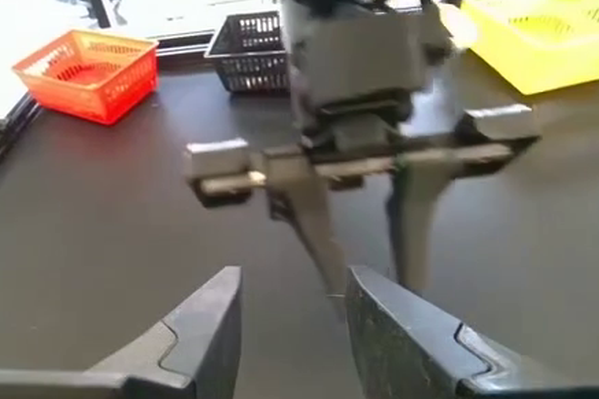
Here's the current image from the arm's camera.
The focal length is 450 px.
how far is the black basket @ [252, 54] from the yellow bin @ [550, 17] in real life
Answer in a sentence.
Measured point to point, the yellow bin @ [550, 17] and the black basket are 0.338 metres apart.
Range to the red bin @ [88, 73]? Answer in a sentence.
The red bin @ [88, 73] lies at roughly 0.599 metres from the camera.
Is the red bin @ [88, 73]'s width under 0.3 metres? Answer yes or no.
yes
